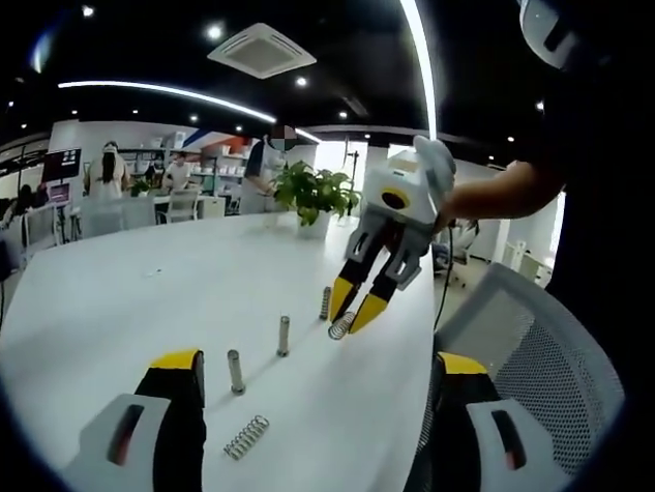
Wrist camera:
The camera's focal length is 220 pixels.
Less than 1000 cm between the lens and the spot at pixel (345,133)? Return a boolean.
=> true
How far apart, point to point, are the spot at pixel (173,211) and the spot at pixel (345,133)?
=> ~4583 mm
